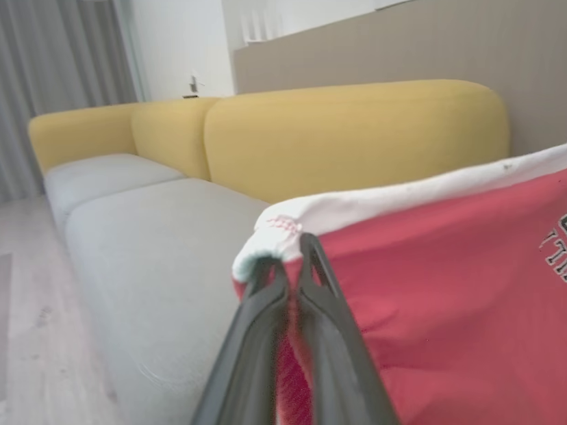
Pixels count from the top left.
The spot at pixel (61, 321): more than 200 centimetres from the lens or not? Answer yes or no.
no
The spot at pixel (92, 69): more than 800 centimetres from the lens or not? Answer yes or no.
no
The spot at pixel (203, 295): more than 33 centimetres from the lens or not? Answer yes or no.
yes
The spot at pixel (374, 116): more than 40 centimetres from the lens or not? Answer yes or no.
yes
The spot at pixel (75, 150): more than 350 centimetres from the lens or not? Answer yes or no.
no
